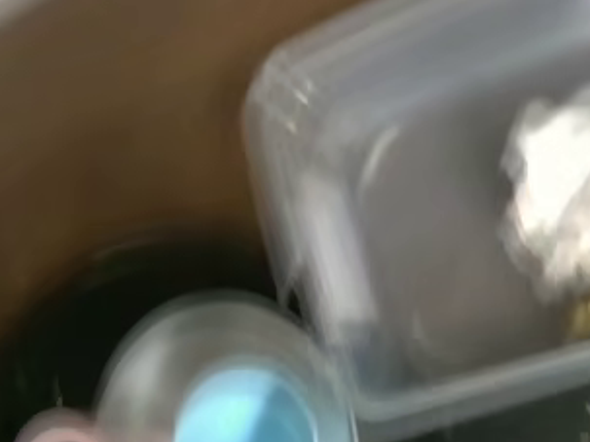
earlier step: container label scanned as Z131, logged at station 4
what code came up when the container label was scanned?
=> Z131
What distance separates the tub at (x=526, y=322) from the surface at (x=259, y=158)? Tell me briefly.
=> About 20.9 cm.
How far is the tub at (x=526, y=322) from me, looking through this camera? Answer in a sentence.
=> It's about 34.5 cm away.
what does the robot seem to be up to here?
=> handling items around a plastic container
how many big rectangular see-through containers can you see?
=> there's just one.
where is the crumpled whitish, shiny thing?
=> it's in the clear plastic tub.
